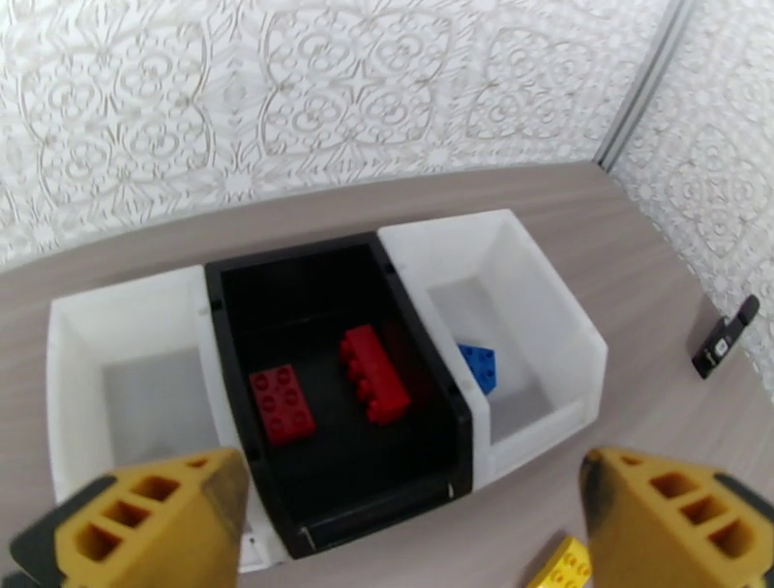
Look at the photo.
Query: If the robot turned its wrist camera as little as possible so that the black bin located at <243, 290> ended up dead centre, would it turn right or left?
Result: left
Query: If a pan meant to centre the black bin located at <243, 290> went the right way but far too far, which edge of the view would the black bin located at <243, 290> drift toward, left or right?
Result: right
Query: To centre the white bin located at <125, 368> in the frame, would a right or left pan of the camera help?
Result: left
